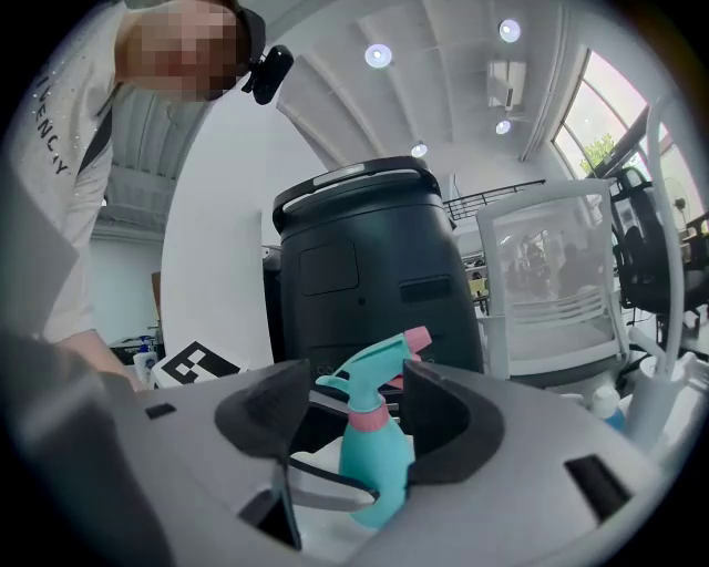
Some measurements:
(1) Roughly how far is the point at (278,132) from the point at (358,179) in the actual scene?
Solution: about 2.535 meters
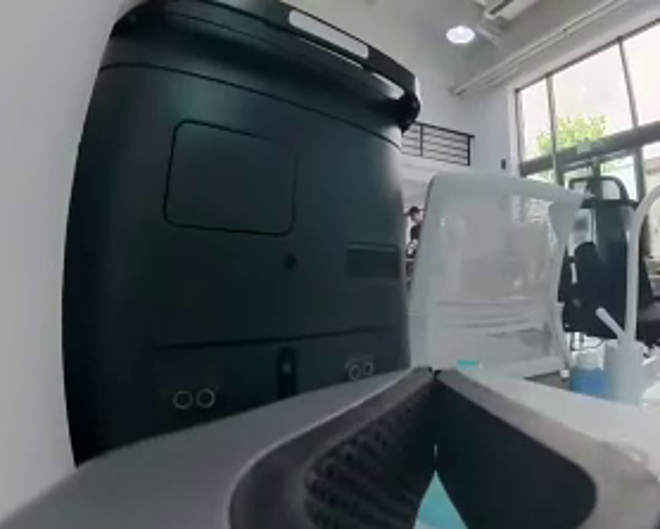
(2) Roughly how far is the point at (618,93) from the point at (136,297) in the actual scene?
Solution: about 5.937 meters
